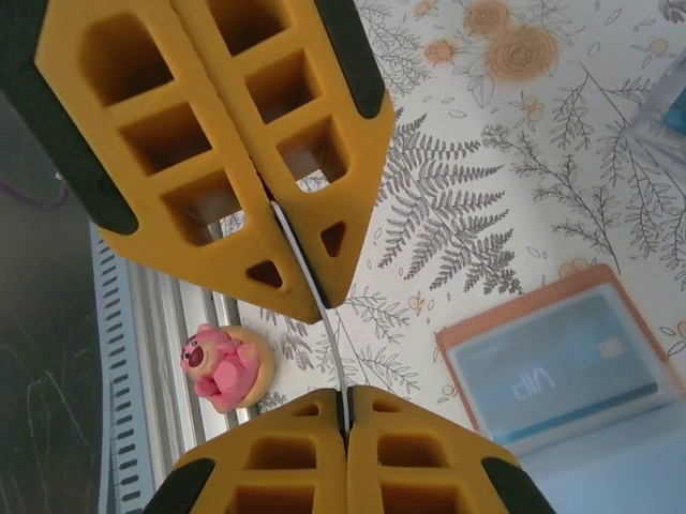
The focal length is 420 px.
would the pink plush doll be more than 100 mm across no
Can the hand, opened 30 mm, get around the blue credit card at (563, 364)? no
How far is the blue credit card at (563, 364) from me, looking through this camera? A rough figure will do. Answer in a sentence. Relative to the camera, the blue credit card at (563, 364) sits at a depth of 224 mm.
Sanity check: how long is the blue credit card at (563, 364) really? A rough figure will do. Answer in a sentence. The estimated length of the blue credit card at (563, 364) is 95 mm.
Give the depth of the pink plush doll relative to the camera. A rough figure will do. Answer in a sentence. The camera is separated from the pink plush doll by 274 mm.
